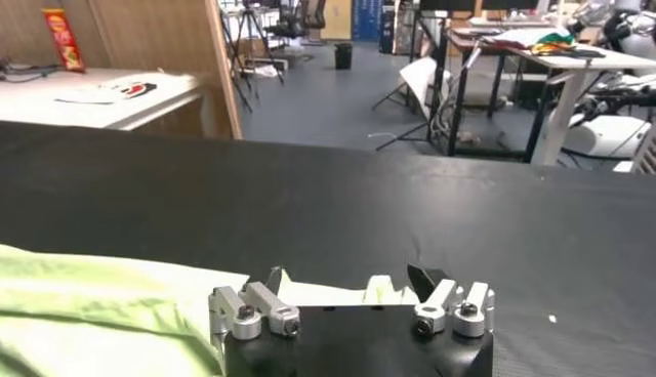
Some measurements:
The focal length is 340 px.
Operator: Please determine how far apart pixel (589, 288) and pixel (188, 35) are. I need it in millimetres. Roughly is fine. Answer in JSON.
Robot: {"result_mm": 1548}
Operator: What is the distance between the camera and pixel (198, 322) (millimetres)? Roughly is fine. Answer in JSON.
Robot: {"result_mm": 267}
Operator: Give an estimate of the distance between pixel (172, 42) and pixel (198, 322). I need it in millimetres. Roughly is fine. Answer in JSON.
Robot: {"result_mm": 1459}
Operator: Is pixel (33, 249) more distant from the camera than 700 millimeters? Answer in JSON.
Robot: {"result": false}
